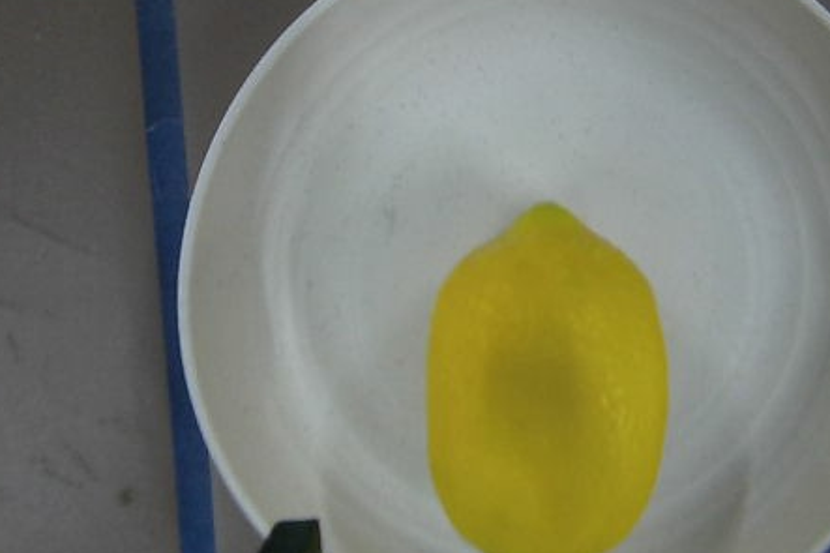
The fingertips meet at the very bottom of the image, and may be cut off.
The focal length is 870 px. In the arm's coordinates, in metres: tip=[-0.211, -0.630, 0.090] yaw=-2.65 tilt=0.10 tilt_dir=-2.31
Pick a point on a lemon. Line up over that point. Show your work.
Lemon: pixel (548, 400)
Going straight down, the gripper lands at: (558, 474)
Offset right in the image: about -0.002 m
Offset up in the image: about 0.016 m
Image right, in the arm's axes = (cos(yaw), sin(yaw)) = (cos(-2.65), sin(-2.65)) = (-0.882, -0.472)
Image up, in the arm's axes = (-sin(yaw), cos(yaw)) = (0.472, -0.882)
Move = offset right * image right + offset up * image up = -0.002 * (-0.882, -0.472) + 0.016 * (0.472, -0.882) = (0.009, -0.013) m
Goal = tip + move = (-0.211, -0.630) + (0.009, -0.013) = (-0.202, -0.643) m
Distance to move = sqrt(0.009^2 + (-0.013)^2) = 0.016 m
Lined up already (within 0.02 m)? 0.016 < 0.02, so yes
